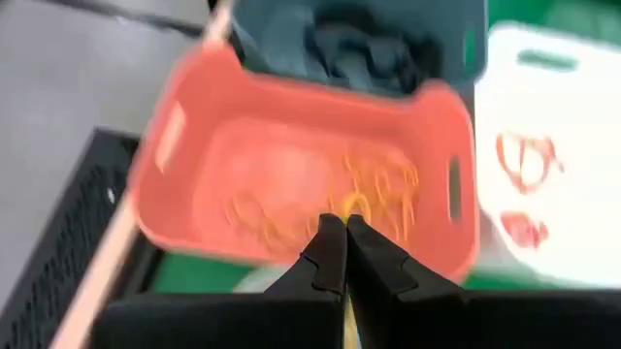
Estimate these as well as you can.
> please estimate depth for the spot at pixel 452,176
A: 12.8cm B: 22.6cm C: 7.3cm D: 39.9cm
B: 22.6cm
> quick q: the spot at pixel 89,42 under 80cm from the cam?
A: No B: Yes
A: No
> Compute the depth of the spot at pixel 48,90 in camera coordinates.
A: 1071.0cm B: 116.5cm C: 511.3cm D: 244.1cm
B: 116.5cm
